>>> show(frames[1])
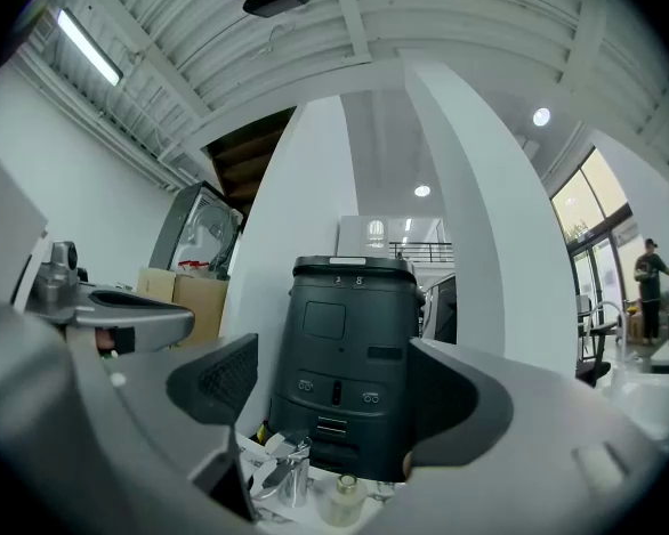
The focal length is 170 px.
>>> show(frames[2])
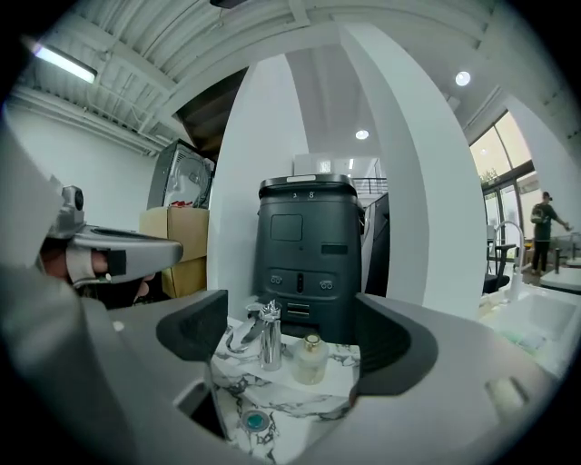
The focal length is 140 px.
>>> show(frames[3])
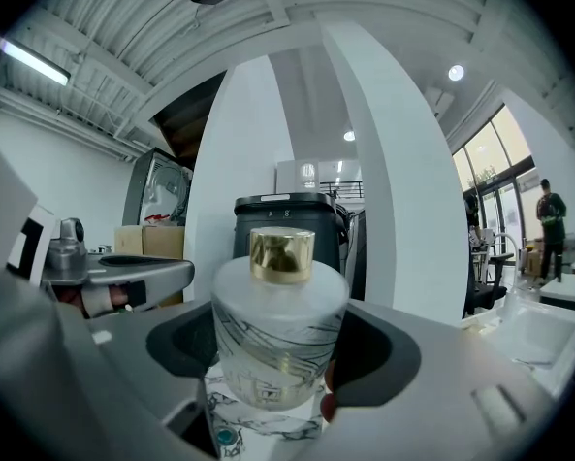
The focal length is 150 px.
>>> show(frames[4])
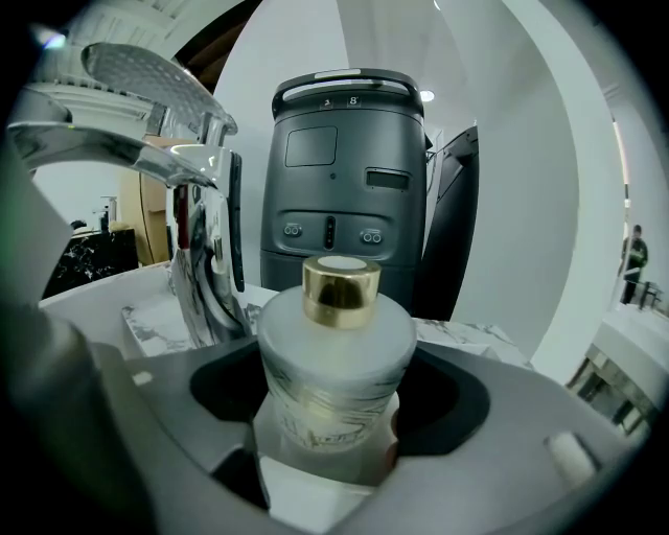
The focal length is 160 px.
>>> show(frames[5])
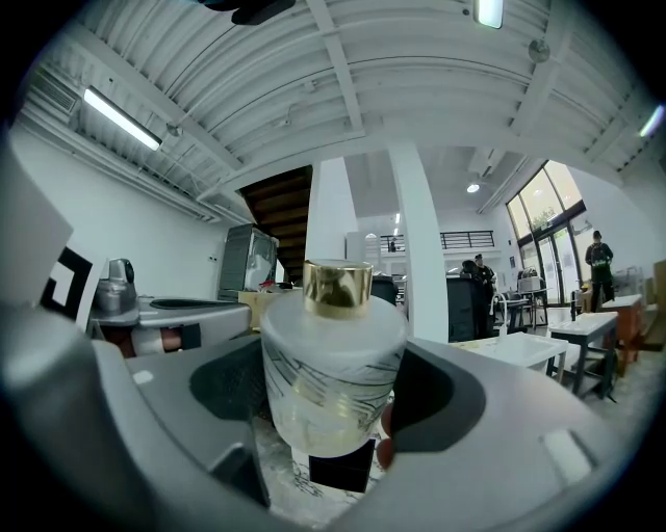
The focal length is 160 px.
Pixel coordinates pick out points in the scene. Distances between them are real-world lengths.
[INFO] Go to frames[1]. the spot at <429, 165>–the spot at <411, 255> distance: 275.6 centimetres
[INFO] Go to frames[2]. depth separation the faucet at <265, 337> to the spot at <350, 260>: 35.6 centimetres
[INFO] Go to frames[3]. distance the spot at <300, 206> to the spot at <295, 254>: 60.6 centimetres
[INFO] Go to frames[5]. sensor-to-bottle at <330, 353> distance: 5.0 centimetres
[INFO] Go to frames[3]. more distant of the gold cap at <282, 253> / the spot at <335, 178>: the spot at <335, 178>
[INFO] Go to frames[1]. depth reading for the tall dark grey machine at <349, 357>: 55.5 centimetres
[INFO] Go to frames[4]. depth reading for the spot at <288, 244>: 47.1 centimetres
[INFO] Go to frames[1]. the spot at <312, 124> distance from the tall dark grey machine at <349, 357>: 158.8 centimetres
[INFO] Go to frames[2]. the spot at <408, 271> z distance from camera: 29.9 centimetres
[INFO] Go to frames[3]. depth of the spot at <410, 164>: 26.9 centimetres
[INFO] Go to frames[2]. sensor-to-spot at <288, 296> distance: 59.7 centimetres
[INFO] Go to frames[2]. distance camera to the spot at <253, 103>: 83.3 centimetres
